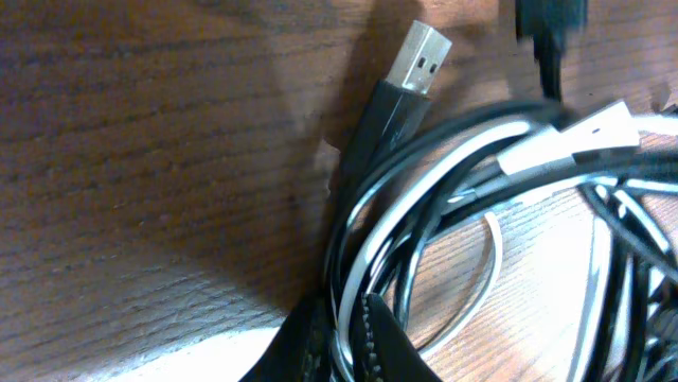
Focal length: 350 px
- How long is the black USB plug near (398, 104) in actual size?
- 40 millimeters
